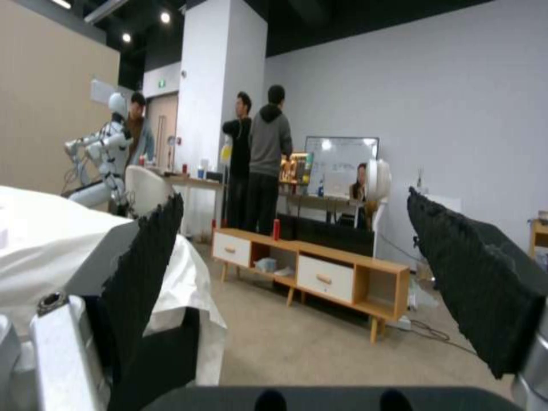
(1) Of point [210, 350] and point [252, 36], which lies nearer to the camera?
Solution: point [210, 350]
(2) how far between point [293, 89] and point [317, 117]
Measure in metres. Round it.
Solution: 0.7 m
(3) What's the range from the camera to point [380, 353] in metres? Round it.
Solution: 1.7 m
(4) depth of point [293, 89]
Measure in metres. Round it.
Solution: 5.6 m
